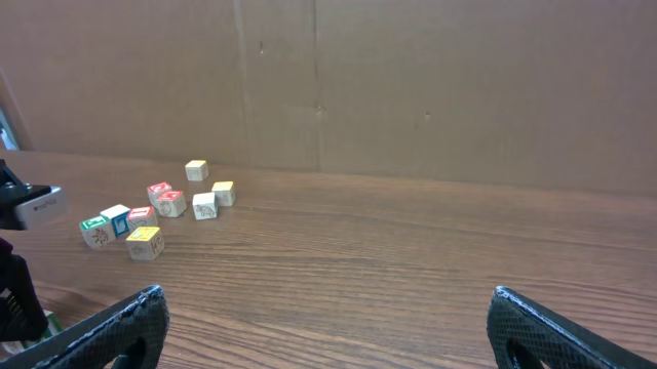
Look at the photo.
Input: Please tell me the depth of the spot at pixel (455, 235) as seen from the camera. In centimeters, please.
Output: 44.7cm.
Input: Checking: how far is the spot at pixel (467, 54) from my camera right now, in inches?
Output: 20.1in.
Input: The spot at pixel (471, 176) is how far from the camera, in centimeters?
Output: 58.8cm.
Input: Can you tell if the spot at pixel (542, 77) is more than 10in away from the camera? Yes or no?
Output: Yes.
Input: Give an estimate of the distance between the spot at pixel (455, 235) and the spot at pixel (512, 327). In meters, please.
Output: 0.387m.
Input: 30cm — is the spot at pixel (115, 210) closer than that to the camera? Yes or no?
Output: No.
